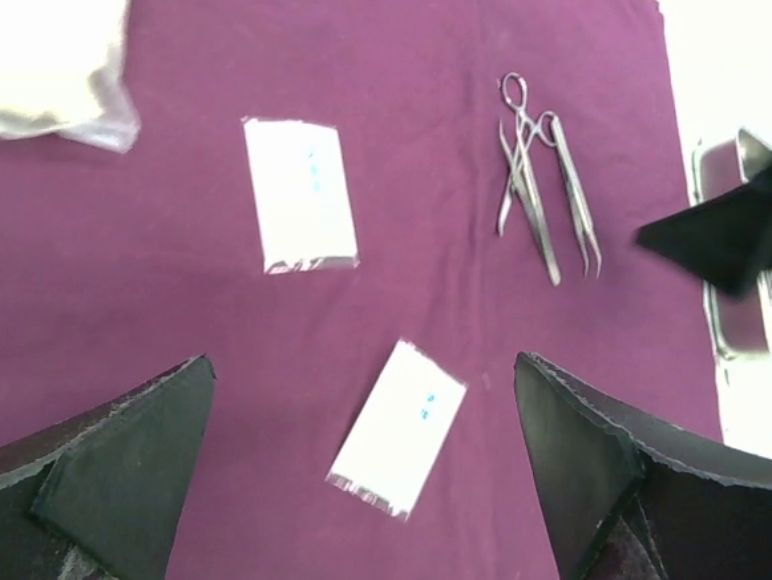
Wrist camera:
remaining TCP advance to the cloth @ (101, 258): 51 mm.
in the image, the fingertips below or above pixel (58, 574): Above.
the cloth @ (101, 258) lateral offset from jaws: Left: 99 mm.
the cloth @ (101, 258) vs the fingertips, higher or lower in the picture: Higher.
